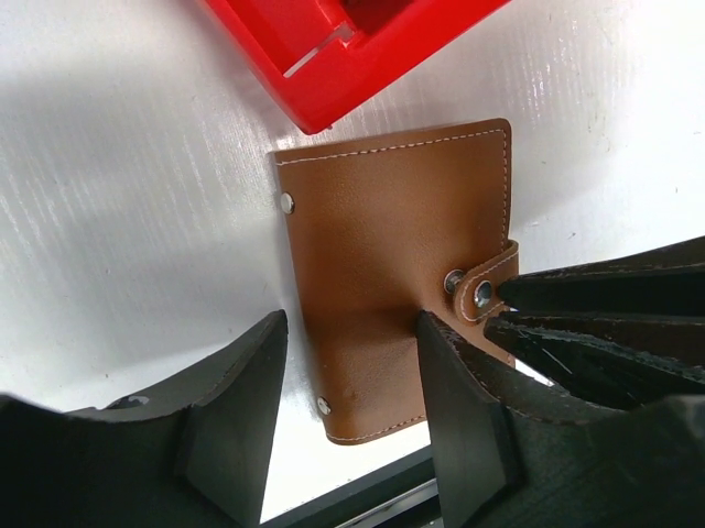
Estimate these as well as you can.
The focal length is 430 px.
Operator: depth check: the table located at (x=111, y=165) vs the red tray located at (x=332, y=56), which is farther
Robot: The table
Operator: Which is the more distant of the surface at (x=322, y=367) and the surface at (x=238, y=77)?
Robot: The surface at (x=322, y=367)
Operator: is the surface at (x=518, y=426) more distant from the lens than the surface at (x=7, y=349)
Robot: No
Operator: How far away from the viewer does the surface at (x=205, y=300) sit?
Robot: 14.2 cm
